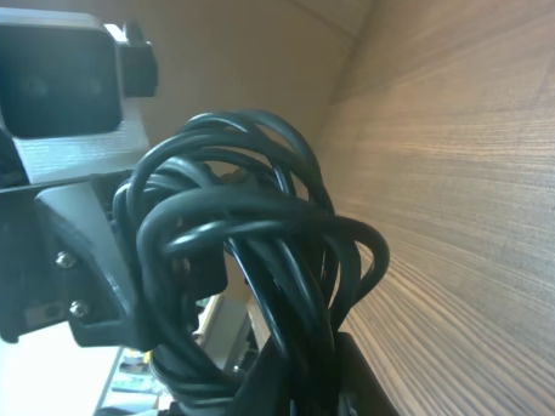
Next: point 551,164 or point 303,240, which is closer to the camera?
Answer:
Point 303,240.
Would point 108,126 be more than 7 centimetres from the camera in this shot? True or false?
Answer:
True.
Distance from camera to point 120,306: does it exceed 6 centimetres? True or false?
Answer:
True.
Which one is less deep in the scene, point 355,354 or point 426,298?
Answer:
Point 355,354.
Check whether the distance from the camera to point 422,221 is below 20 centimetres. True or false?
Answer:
False.
